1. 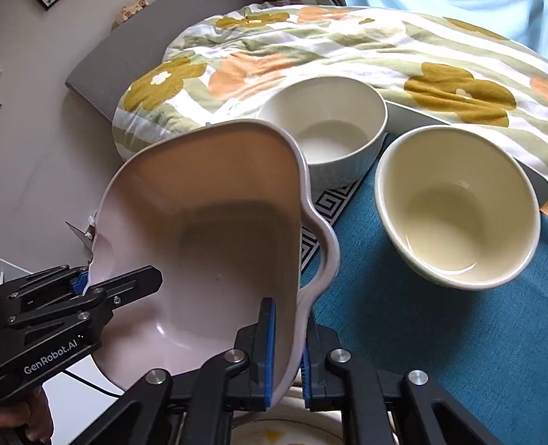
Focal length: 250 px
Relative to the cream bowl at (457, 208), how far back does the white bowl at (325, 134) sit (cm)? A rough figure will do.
8
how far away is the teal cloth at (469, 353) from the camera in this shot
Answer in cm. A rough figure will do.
12
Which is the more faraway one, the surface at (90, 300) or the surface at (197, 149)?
surface at (197, 149)
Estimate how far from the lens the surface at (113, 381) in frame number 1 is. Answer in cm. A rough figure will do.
10
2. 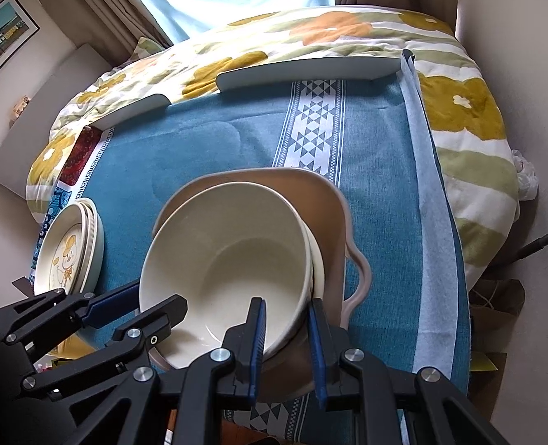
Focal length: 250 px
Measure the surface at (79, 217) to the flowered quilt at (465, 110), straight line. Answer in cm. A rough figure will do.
75
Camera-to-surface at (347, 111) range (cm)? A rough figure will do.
26
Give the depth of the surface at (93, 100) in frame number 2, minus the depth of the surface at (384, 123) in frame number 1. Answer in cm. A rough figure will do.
81
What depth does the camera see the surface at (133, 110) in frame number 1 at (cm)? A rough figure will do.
72
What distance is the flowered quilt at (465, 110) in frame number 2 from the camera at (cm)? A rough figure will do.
40
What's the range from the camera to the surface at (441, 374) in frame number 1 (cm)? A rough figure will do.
12
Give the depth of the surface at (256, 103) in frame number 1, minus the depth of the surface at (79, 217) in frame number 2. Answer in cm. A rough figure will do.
33
